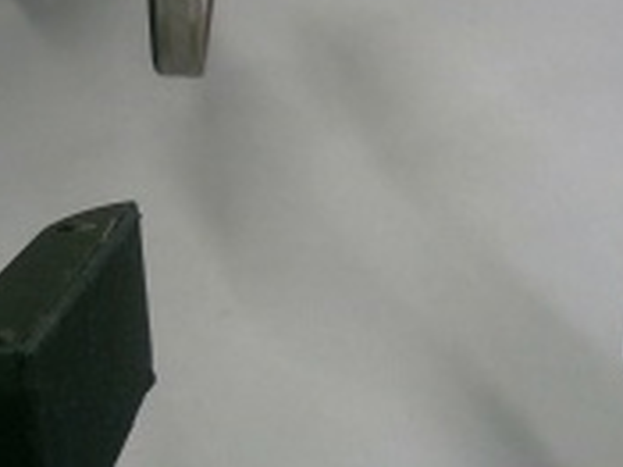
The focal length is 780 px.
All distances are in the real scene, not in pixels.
point-to-point distance point column 535, row 62–point column 169, row 429 ... 14 centimetres
farther item, point column 339, row 23 vs point column 261, row 219 ... point column 339, row 23
nearest to cam (point column 535, row 62|point column 169, row 429) ... point column 169, row 429
depth at point column 126, row 105 ... 27 centimetres
